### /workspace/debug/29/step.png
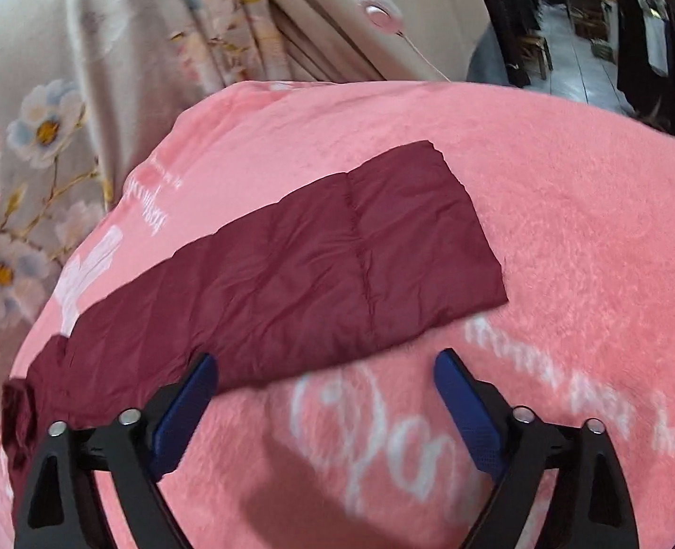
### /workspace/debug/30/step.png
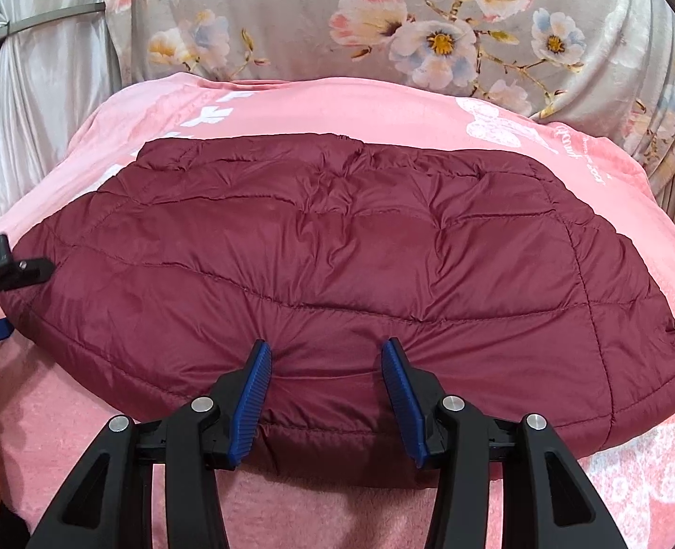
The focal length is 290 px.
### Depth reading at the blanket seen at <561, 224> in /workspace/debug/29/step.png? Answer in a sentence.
From where the picture was taken, the blanket seen at <561, 224> in /workspace/debug/29/step.png is about 12.5 centimetres away.

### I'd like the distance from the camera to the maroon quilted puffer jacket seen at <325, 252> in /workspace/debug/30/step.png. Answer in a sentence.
The z-distance from the camera to the maroon quilted puffer jacket seen at <325, 252> in /workspace/debug/30/step.png is 14.5 centimetres.

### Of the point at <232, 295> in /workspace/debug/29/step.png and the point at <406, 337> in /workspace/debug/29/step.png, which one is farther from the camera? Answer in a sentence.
From the camera's viewpoint, the farther of the point at <406, 337> in /workspace/debug/29/step.png and the point at <232, 295> in /workspace/debug/29/step.png is the point at <232, 295> in /workspace/debug/29/step.png.

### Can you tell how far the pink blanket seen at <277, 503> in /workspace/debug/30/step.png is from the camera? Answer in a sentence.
The z-distance from the camera to the pink blanket seen at <277, 503> in /workspace/debug/30/step.png is 9.1 centimetres.

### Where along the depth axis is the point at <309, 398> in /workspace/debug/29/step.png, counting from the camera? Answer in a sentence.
The estimated depth of the point at <309, 398> in /workspace/debug/29/step.png from the camera is 12.9 centimetres.

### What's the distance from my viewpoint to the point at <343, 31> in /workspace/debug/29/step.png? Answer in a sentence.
In camera coordinates, the point at <343, 31> in /workspace/debug/29/step.png has a depth of 45.3 centimetres.

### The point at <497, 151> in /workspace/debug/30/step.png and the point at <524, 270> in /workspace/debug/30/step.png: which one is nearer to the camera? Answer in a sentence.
Comparing how far the point at <497, 151> in /workspace/debug/30/step.png and the point at <524, 270> in /workspace/debug/30/step.png are from the camera, the nearer is the point at <524, 270> in /workspace/debug/30/step.png.

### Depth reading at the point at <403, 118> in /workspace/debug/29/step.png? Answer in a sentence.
The z-distance from the camera to the point at <403, 118> in /workspace/debug/29/step.png is 24.3 centimetres.

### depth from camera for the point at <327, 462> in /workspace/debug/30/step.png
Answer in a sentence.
The z-distance from the camera to the point at <327, 462> in /workspace/debug/30/step.png is 9.3 centimetres.

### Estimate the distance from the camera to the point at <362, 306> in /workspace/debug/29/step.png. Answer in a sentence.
From the lens, the point at <362, 306> in /workspace/debug/29/step.png is about 13.6 centimetres away.

